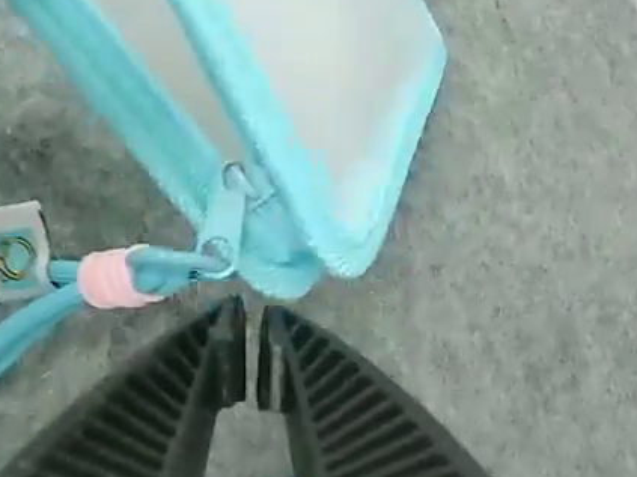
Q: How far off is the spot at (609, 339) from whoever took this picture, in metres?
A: 0.322 metres
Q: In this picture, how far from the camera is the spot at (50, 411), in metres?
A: 0.212 metres
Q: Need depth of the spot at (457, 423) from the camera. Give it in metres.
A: 0.275 metres
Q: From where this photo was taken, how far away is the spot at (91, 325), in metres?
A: 0.223 metres
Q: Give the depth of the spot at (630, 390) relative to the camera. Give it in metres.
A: 0.320 metres
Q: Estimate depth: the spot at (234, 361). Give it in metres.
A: 0.121 metres
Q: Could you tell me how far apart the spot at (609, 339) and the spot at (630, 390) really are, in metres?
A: 0.025 metres
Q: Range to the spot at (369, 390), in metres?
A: 0.108 metres
